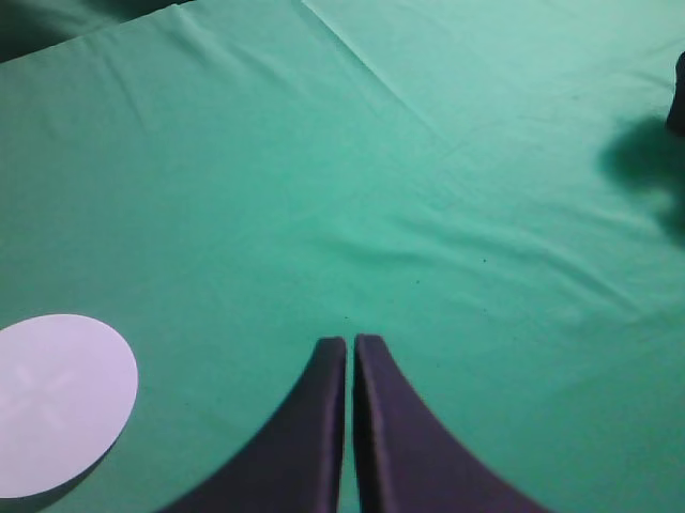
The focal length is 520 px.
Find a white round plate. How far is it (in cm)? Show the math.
Position in the image: (67, 368)
Edges: (69, 315), (69, 480)
Span in the image = 480 - 315 = 165 px
Real span ≈ 11.2 cm
Distance = focal length × real span / span in the image = 520 × 11.2 / 165 = 35.3 cm
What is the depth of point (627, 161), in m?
0.448
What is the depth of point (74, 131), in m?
0.503
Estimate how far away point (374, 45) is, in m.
0.567
